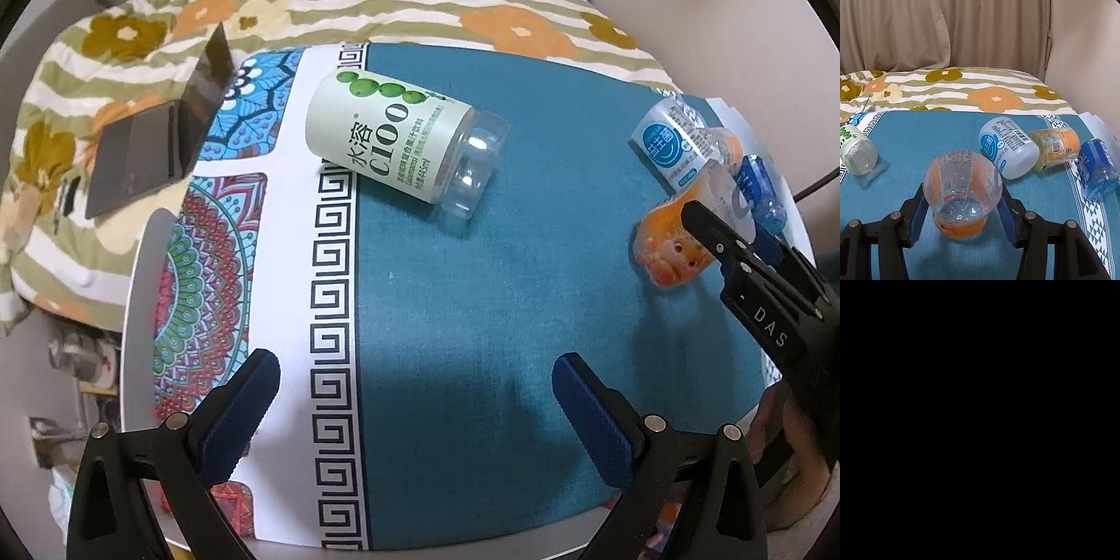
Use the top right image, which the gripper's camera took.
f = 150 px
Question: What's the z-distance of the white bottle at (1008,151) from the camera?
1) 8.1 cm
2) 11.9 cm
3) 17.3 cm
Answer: 3)

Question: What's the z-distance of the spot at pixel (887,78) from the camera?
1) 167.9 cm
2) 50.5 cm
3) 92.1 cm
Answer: 3)

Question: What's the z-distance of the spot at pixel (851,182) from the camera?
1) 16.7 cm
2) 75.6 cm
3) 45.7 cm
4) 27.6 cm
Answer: 1)

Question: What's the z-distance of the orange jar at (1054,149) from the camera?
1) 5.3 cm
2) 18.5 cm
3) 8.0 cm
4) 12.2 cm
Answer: 2)

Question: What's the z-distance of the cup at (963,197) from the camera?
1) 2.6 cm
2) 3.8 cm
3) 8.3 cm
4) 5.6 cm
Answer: 3)

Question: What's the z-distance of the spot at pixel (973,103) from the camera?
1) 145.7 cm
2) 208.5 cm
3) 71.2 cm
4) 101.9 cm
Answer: 3)

